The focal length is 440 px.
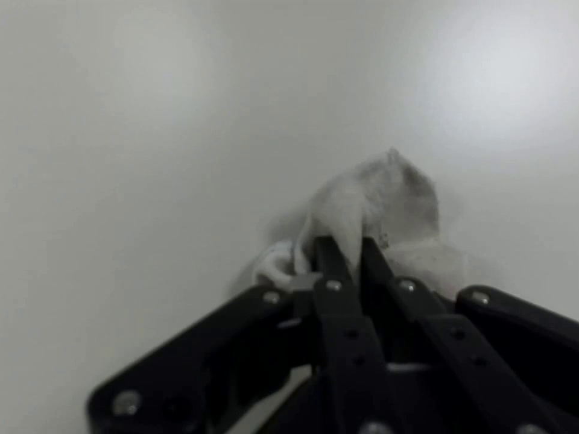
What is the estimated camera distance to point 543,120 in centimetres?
20.5

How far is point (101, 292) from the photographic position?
16.9cm

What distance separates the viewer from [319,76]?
19.3cm

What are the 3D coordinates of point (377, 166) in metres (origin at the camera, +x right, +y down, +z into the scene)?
(0.032, -0.019, 0.166)

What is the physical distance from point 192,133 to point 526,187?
0.479ft

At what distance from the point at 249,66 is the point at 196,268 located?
0.292 feet

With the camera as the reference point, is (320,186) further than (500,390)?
Yes

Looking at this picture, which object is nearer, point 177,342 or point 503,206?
point 177,342

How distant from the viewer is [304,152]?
0.616ft

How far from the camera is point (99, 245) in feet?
0.56

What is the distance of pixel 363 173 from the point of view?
0.17m

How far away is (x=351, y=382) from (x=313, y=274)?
0.08 m

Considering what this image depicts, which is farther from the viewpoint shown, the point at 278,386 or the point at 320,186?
the point at 320,186

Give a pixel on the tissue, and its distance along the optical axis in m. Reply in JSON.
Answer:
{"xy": [410, 205], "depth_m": 0.171}

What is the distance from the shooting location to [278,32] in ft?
0.63

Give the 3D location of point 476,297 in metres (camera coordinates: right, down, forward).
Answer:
(0.050, 0.022, 0.123)

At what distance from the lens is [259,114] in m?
0.19

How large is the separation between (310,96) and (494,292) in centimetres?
10.9
